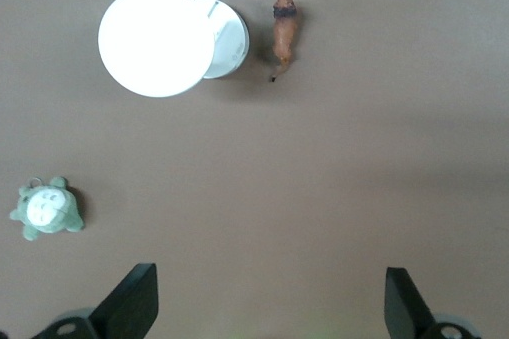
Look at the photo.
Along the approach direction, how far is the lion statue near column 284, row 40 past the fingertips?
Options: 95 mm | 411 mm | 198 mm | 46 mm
411 mm

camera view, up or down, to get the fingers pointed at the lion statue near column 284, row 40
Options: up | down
up

